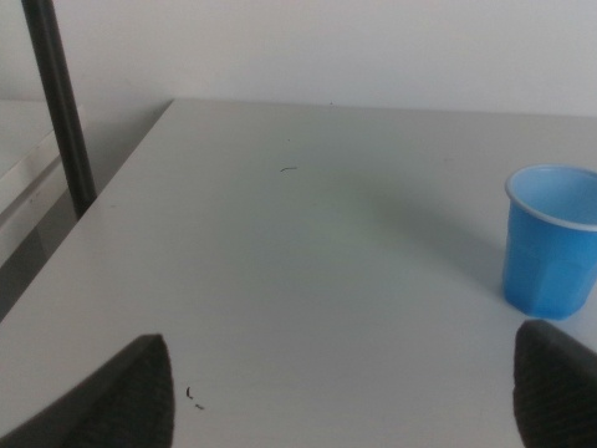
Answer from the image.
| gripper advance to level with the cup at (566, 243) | 18.9 cm |
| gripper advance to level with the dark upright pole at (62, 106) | 32.3 cm |
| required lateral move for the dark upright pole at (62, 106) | left |
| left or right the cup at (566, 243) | right |
